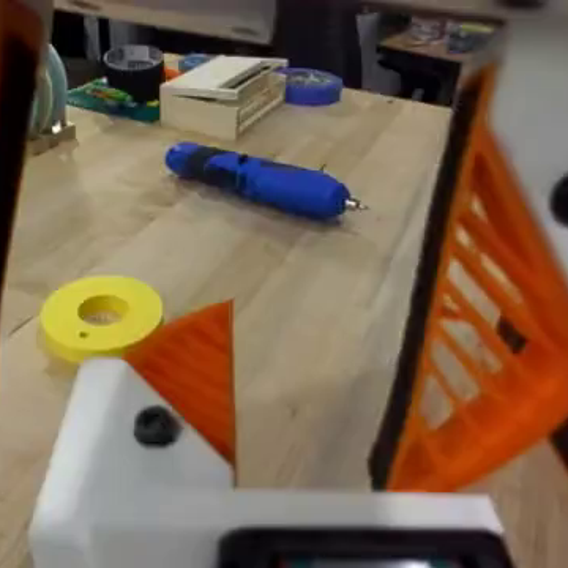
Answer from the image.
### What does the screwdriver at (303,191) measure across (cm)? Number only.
4.4

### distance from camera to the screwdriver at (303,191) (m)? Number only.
0.565

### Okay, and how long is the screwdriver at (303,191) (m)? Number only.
0.222

